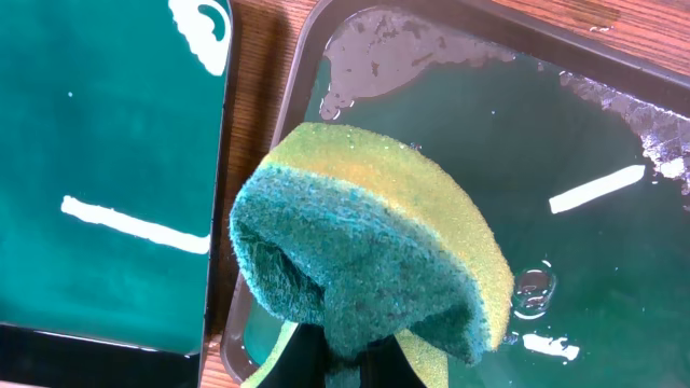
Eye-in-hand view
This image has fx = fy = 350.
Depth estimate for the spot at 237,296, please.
0.243 metres
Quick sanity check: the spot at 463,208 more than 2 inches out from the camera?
Yes
